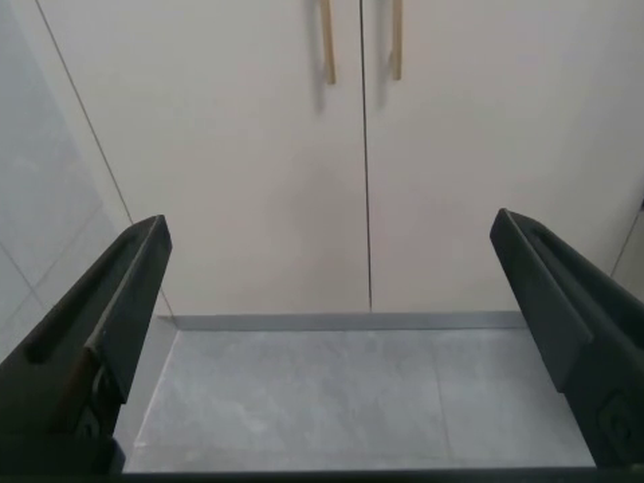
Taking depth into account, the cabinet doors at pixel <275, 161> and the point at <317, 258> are 8.1 inches apart.
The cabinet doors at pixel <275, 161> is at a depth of 26.2 inches.
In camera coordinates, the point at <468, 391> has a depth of 32.9 inches.
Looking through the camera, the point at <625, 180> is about 26.1 inches away.
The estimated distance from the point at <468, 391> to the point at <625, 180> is 17.7 inches.
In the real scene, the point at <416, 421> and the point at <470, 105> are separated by 21.7 inches, point to point.
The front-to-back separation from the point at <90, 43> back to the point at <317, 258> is 9.0 inches.
